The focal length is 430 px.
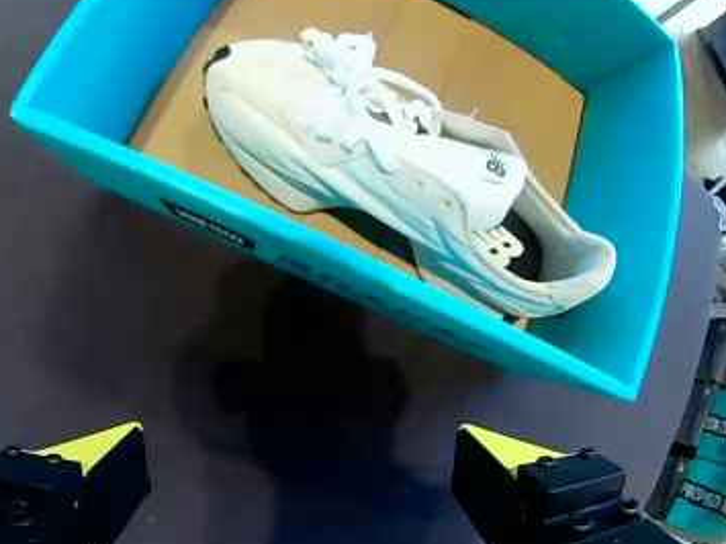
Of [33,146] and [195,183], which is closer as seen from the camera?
[195,183]

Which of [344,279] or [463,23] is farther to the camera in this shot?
[463,23]

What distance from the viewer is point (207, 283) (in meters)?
0.293

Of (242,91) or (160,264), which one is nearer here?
(242,91)

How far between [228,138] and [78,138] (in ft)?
0.403

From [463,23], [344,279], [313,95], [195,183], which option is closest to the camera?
[195,183]

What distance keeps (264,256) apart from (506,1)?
0.308 metres

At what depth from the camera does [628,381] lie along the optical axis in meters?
0.223

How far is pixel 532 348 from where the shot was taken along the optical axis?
20.0cm

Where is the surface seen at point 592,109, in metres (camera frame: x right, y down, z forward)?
(0.235, -0.160, 0.368)

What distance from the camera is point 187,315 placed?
0.944ft

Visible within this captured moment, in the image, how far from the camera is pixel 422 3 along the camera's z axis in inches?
13.60

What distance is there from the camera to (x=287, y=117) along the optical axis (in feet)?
0.786

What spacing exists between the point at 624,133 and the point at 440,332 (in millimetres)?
240

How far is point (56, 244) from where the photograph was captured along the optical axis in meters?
0.264

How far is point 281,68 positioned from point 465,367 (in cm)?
26.0

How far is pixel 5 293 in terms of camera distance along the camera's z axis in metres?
0.250

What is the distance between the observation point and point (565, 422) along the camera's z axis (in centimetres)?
36.3

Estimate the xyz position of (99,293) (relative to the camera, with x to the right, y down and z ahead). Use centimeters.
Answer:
(-19.1, 1.6, 27.2)

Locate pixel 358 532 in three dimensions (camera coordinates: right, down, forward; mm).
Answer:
(3, 214, 310)

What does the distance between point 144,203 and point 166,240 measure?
3.4cm

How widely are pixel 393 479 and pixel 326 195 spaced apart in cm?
22.7

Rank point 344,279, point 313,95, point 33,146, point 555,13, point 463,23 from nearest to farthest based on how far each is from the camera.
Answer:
point 344,279, point 313,95, point 33,146, point 555,13, point 463,23
